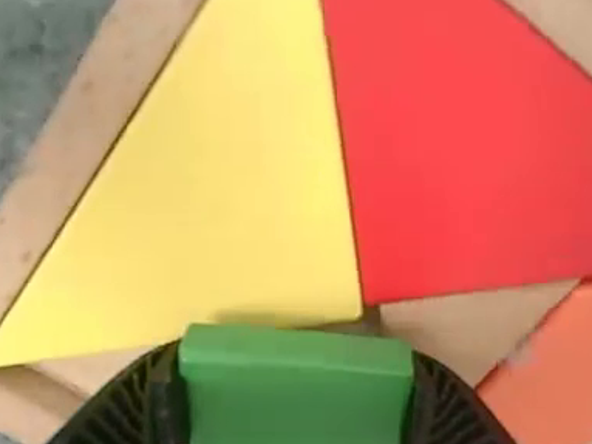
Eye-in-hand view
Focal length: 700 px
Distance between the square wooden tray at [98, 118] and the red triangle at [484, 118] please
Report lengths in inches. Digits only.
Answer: 2.4
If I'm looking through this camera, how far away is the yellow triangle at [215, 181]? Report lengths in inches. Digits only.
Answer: 4.5
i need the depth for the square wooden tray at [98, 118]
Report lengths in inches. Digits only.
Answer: 4.4
